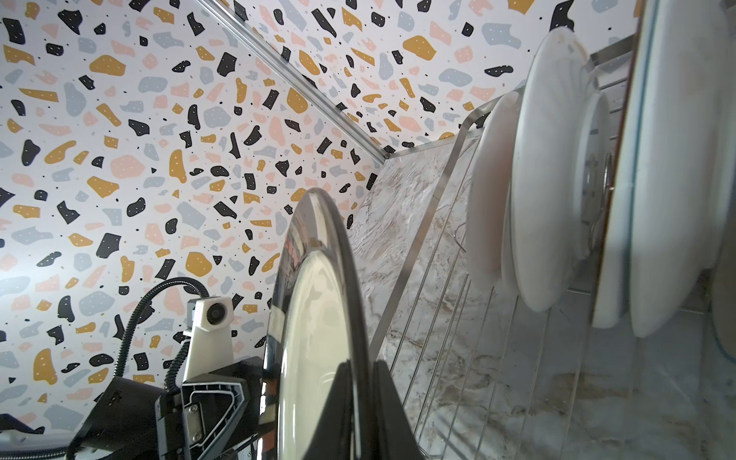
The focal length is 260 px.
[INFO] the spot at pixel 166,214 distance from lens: 64.8 centimeters
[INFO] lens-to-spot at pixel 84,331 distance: 59.6 centimeters
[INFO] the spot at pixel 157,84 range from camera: 61.6 centimeters
